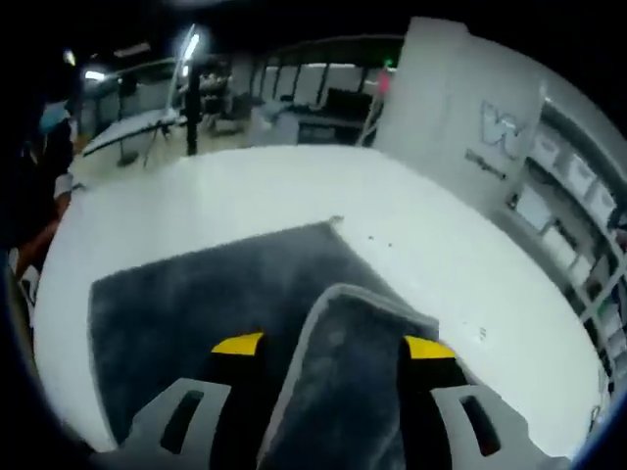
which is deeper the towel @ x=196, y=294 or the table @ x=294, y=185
The table is more distant.
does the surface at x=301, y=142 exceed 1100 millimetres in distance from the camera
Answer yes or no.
Yes.
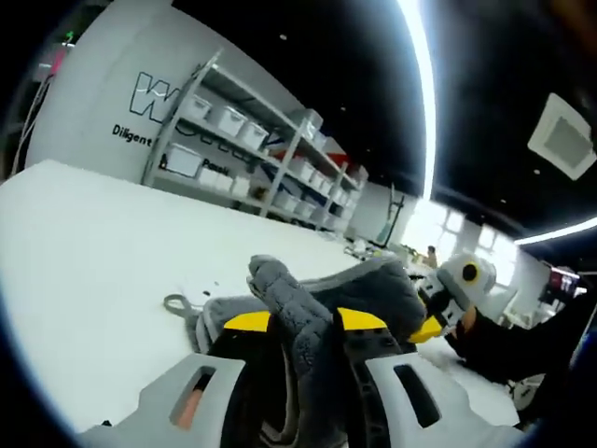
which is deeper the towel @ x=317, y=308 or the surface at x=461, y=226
The surface at x=461, y=226 is more distant.
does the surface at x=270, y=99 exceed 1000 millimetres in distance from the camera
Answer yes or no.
Yes.
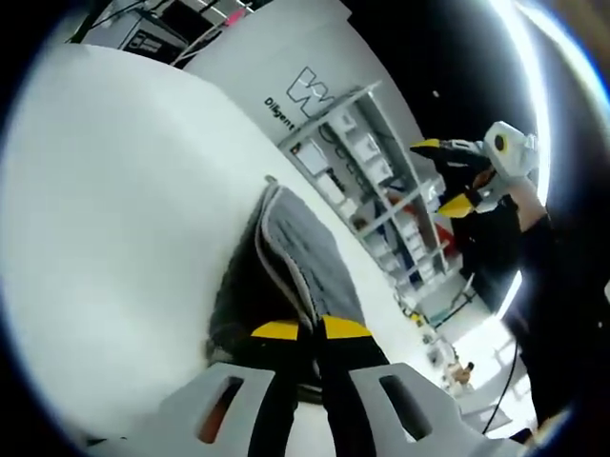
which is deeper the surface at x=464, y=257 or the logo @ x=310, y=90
The surface at x=464, y=257 is more distant.
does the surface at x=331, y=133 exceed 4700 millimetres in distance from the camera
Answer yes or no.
No.
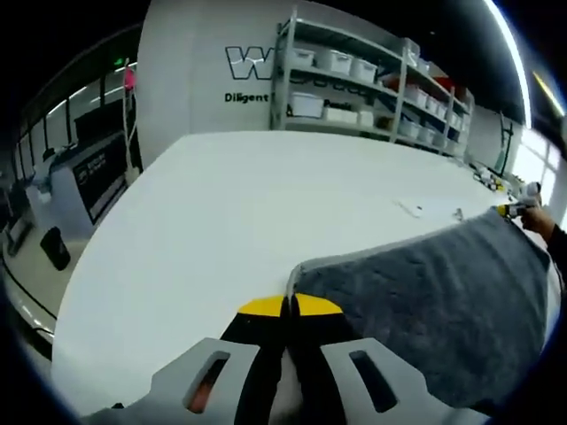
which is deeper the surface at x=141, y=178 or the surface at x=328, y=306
The surface at x=141, y=178 is more distant.
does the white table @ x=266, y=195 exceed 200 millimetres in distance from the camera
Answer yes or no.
Yes.
